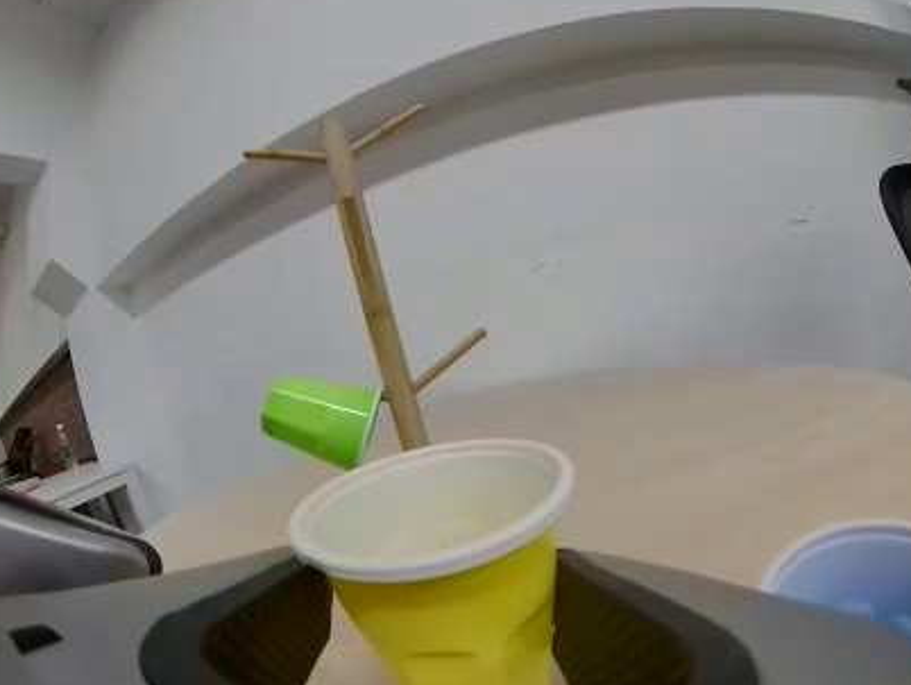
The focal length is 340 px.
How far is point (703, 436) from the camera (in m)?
0.287
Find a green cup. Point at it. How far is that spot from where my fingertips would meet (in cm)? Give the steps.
Where the fingertips would meet: pixel (416, 533), depth ≈ 10.7 cm
Green cup: pixel (316, 418), depth ≈ 22.1 cm
Ahead = object depth - fingertip depth = 22.1 - 10.7 = 11.4 cm
Right of the fingertips ≈ -7.5 cm
Down from the fingertips ≈ -2.2 cm
Total distance = sqrt(ahead^2 + right^2 + down^2) = sqrt(11.4^2 + (-7.5)^2 + (-2.2)^2) = 13.8 cm
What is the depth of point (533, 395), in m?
0.648
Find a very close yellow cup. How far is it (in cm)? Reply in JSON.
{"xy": [431, 543], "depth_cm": 10.8}
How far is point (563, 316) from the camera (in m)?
0.759
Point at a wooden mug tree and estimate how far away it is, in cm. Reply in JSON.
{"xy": [336, 155], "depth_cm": 22.2}
